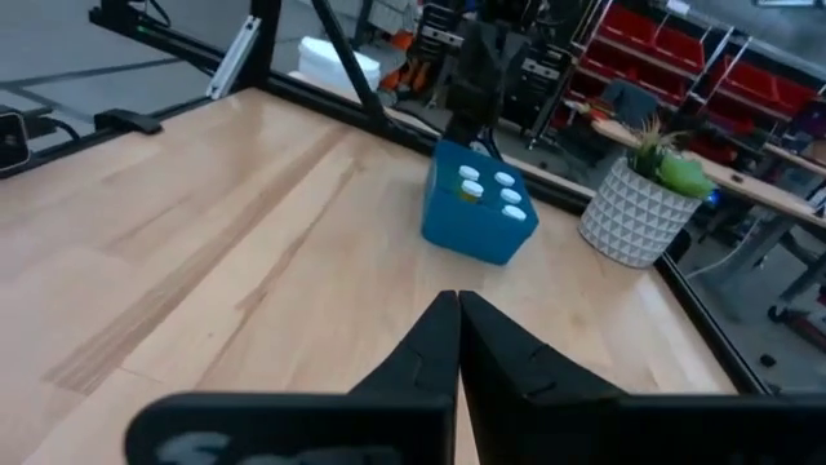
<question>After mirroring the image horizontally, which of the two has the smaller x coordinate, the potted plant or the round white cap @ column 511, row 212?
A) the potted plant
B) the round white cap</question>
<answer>A</answer>
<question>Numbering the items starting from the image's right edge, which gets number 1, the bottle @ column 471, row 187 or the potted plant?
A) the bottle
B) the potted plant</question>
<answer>B</answer>
